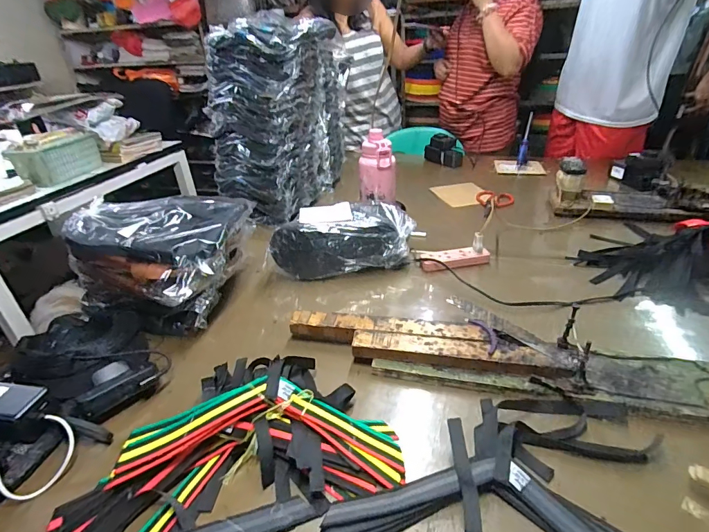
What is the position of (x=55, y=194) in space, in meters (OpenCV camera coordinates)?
(-1.049, -0.249, 1.399)

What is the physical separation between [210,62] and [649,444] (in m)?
1.184

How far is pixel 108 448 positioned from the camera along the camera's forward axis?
1.766ft

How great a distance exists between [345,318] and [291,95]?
627mm

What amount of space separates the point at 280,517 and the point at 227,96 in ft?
3.226

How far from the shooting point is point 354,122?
183.3cm

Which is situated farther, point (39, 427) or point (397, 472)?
point (39, 427)

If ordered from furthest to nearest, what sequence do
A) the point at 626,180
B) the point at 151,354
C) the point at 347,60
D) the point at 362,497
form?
the point at 347,60
the point at 626,180
the point at 151,354
the point at 362,497

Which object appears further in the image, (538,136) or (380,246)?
(538,136)

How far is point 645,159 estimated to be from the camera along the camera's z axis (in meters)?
1.222

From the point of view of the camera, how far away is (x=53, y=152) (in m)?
1.429

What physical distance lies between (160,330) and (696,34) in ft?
7.445

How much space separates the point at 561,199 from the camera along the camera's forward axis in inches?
44.15

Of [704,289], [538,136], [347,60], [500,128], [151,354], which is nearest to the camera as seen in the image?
[151,354]

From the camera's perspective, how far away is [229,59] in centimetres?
100.5

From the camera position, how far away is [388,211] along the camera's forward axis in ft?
2.905

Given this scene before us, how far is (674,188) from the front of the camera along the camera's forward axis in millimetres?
1040

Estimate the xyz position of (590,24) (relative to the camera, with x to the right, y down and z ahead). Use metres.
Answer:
(0.834, -0.854, 1.410)

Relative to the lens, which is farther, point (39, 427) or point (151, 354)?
point (151, 354)

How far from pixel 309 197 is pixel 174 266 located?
629mm

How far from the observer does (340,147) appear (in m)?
1.386

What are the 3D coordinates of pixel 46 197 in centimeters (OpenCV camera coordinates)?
(-105.2, -23.3, 136.2)

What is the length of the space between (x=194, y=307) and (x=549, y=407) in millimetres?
560
